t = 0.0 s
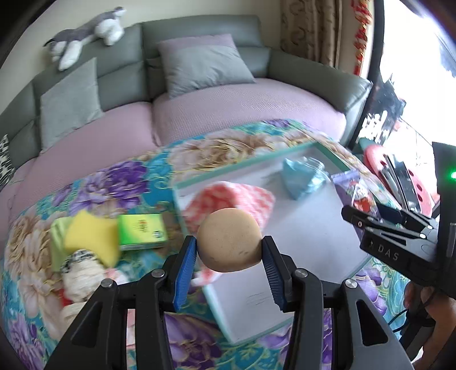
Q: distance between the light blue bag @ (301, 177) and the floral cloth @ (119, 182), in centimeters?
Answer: approx 33 centimeters
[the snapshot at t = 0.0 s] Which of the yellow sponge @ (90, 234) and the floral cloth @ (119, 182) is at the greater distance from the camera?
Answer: The more distant is the floral cloth.
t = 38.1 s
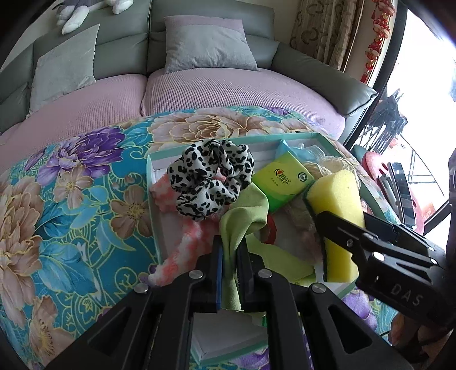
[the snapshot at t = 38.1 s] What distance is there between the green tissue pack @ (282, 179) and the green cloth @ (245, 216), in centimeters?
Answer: Best guess: 9 centimeters.
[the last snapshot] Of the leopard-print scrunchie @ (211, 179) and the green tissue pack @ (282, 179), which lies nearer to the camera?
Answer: The leopard-print scrunchie.
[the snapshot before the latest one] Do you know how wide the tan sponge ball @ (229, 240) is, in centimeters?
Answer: Somewhere near 5 centimeters.
